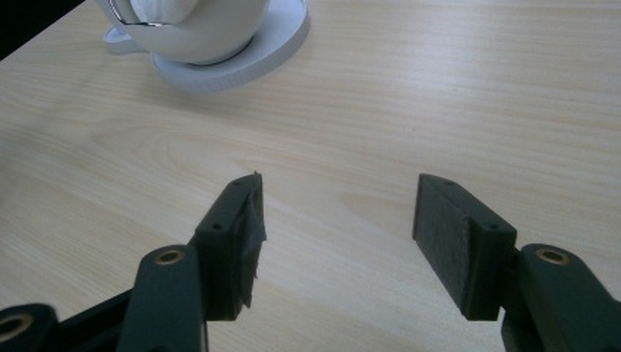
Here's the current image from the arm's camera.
What's the range from the camera to point (441, 191) in centimeters? Number only.
Answer:
8.8
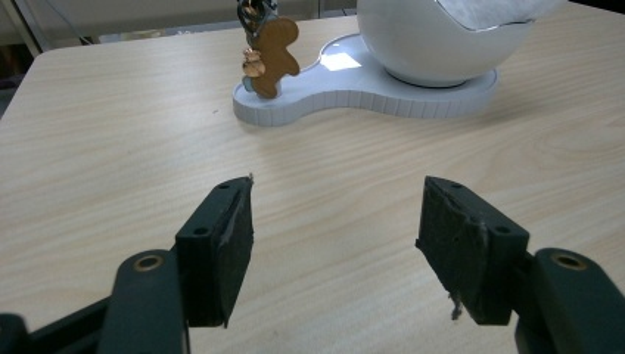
What's the range from the camera to point (546, 70) in centimeters? Number only.
Answer:
34.1
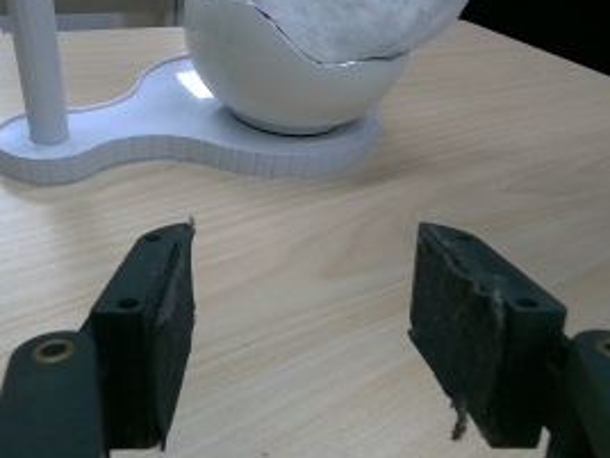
What's the range from the camera to point (538, 329) in centimeters? Number only.
Answer:
7.4
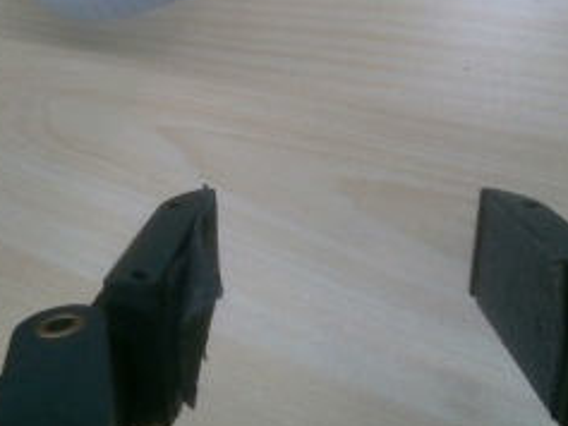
What's the range from the camera to point (228, 376) in centimeters? Number only.
Answer:
16.3
